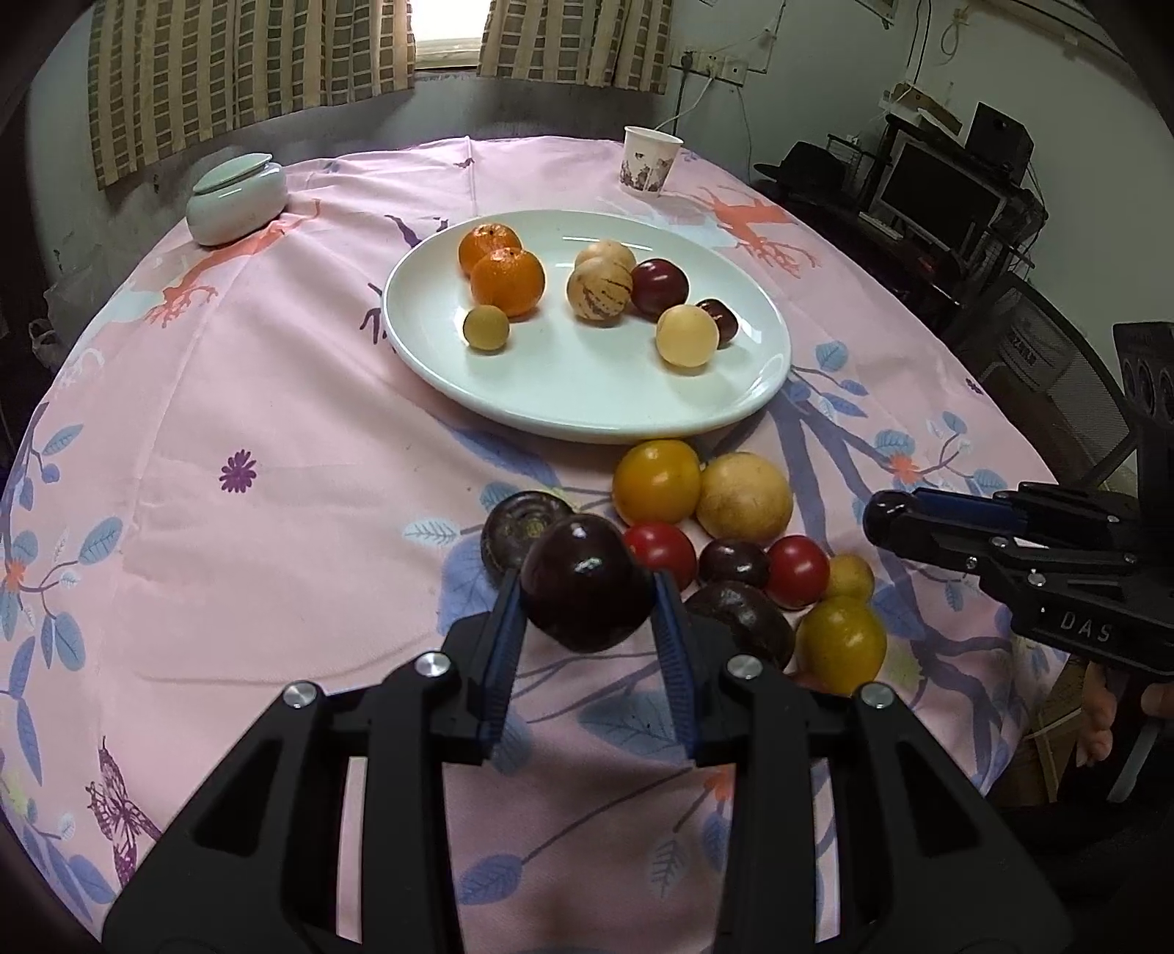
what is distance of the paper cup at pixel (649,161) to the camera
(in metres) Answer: 0.441m
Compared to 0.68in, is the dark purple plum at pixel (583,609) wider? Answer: yes
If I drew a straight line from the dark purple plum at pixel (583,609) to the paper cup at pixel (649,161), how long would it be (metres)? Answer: 0.523m
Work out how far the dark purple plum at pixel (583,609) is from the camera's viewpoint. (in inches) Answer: 4.0in
